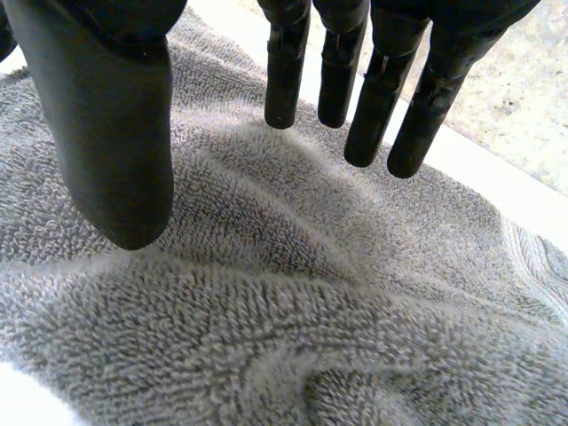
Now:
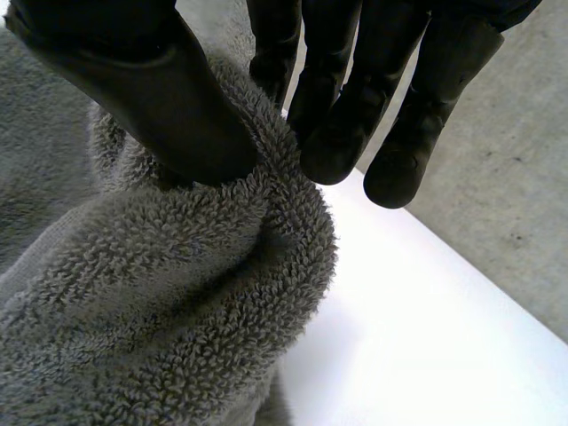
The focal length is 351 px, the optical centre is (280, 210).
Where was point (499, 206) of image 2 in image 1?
[490, 76]
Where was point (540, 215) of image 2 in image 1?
[529, 76]
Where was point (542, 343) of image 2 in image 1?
[537, 194]
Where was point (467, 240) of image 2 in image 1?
[461, 117]
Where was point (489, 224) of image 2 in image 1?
[481, 95]
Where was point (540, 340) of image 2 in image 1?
[535, 191]
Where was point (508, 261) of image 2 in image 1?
[502, 128]
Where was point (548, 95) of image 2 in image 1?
out of view
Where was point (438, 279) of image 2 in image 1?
[440, 151]
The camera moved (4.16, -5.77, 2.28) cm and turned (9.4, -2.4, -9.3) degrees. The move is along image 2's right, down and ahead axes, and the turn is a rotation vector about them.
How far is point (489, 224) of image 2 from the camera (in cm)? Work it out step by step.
Same point in image 1: (481, 95)
Lens distortion: small
Corrected for the turn = (481, 95) rotated by (-9.4, 2.4, 9.3) degrees = (506, 188)
Shift in y = 188 - 224 = -36 px
Pixels from centre = 188 - 210 = -22 px
Depth = (focal length * move down - pixels from centre * move ahead) / shift = (351 * (-5.77) - (-22) * 2.28) / (-36) = (-2025.27 - (-50.16)) / (-36) = -1975.11 / (-36) = 54.9 cm
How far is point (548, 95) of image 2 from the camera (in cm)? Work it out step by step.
Same point in image 1: out of view, so can't triangulate
Depth by eye: about 48.5 cm
